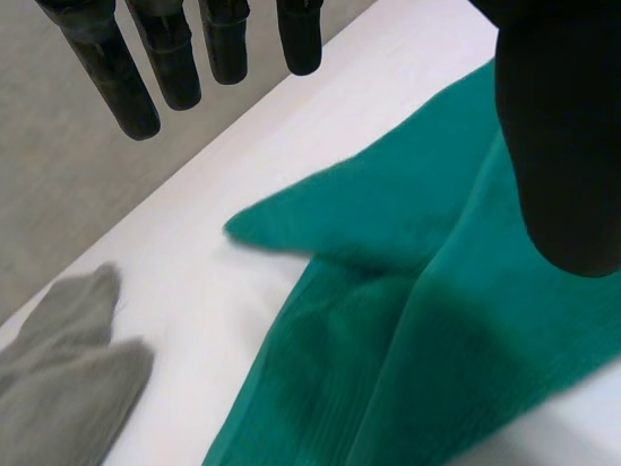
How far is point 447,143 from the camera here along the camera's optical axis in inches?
13.67

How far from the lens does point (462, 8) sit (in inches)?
20.87

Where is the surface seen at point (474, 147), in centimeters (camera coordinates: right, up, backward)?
(12.1, 6.3, -32.6)

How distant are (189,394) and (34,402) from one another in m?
0.13

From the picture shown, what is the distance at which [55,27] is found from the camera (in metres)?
0.60

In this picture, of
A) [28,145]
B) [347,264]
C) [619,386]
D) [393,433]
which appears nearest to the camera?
[619,386]

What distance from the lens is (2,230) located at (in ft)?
2.12

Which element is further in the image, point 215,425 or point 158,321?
point 158,321

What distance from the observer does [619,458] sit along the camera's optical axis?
159 millimetres

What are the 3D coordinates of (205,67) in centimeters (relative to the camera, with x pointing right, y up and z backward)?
(-16.6, 26.3, -69.8)

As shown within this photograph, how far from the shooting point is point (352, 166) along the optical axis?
396 mm

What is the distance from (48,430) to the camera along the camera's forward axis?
31.7cm

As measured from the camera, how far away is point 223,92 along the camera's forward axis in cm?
72.8

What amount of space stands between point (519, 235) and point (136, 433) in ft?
0.93

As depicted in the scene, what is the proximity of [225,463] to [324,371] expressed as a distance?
75 mm

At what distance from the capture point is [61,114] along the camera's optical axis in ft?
2.08

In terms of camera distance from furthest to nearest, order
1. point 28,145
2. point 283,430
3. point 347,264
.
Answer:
point 28,145 → point 347,264 → point 283,430

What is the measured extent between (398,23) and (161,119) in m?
0.39

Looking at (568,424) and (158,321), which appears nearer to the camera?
(568,424)

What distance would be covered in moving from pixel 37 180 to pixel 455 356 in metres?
0.65

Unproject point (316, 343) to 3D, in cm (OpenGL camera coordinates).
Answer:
(0.3, -6.7, -27.2)

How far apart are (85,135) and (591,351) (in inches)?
26.80

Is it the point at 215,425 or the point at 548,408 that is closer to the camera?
the point at 548,408
